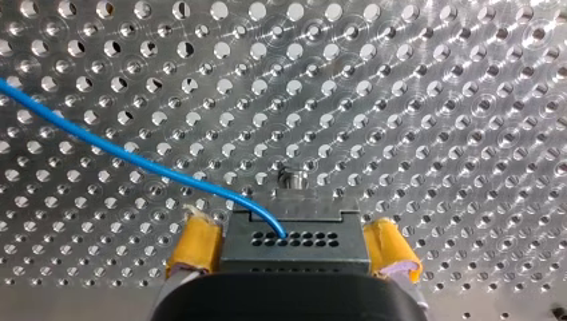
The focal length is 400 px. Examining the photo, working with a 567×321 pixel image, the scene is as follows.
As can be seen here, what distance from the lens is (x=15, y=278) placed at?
30.0cm

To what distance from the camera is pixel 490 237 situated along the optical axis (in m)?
0.28

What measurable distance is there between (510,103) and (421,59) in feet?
0.20

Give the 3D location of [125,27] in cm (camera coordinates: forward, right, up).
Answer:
(21.7, -8.6, 7.7)

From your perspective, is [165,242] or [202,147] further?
[165,242]

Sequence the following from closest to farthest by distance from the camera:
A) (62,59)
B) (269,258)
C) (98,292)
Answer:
(269,258) → (62,59) → (98,292)

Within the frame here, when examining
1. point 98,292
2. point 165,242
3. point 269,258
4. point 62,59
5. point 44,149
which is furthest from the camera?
point 98,292

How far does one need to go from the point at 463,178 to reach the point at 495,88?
5.9cm

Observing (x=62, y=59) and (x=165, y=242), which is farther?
(x=165, y=242)

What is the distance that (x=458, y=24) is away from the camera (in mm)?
215

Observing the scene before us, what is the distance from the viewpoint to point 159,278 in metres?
0.30

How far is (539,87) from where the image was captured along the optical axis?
0.23m

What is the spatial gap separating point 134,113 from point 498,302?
293 mm

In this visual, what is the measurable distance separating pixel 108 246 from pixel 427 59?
241 mm

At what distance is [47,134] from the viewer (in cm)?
24.7

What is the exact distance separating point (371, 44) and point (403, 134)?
0.190 feet

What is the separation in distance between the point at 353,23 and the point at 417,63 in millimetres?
43

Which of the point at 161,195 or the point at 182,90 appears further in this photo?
the point at 161,195

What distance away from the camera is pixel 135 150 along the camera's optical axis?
0.25 meters

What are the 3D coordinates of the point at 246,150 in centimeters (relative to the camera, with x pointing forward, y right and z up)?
(25.0, -2.4, 1.3)

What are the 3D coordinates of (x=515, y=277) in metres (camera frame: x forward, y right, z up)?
(0.296, 0.168, -0.077)

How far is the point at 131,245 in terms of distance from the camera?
28.5cm

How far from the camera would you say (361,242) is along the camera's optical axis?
0.384 ft
